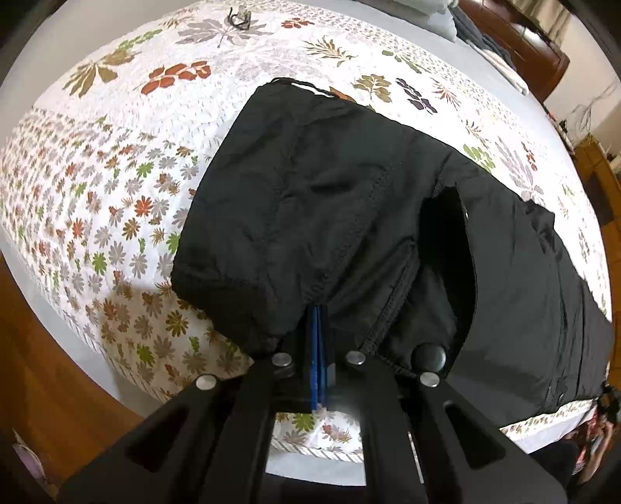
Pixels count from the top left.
Operator: Range to the spot at pixel column 236, row 214?
Robot: Somewhere near 11.4 cm.
Operator: Is the spot at pixel column 322, row 86 more in the foreground than the floral quilt at column 116, row 186?
Robot: No
Operator: Looking at this photo, what's the depth of the spot at pixel column 301, row 115?
Robot: 13.8 cm or so.
Operator: If I drew a straight line from the spot at pixel column 396, row 83 to the floral quilt at column 116, row 186, how long would it be?
Robot: Roughly 36.2 cm.
Operator: How far off is the spot at pixel column 286, row 445 from the spot at pixel column 301, row 115?
Robot: 21.0 cm
